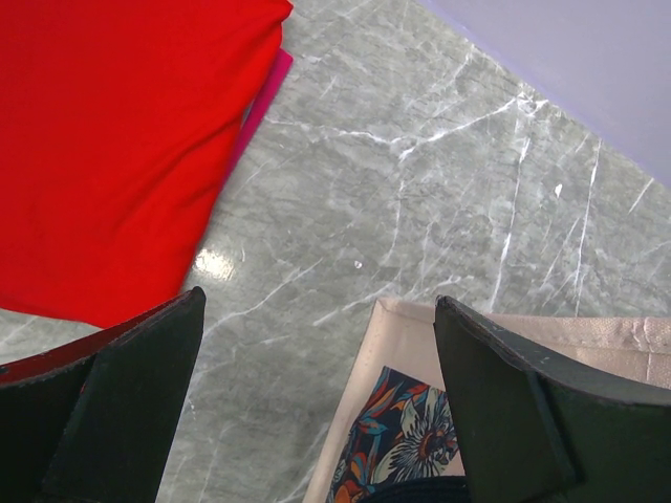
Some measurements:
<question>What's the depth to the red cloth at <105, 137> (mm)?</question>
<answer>270 millimetres.</answer>
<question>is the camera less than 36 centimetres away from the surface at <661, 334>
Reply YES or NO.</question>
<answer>YES.</answer>
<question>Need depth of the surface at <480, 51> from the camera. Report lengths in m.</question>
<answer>0.44 metres.</answer>
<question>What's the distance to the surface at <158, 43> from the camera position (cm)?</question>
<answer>28 centimetres.</answer>
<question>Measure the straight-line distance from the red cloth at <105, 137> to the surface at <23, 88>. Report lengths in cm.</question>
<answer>6 centimetres.</answer>
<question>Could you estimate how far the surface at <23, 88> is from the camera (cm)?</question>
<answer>26 centimetres.</answer>
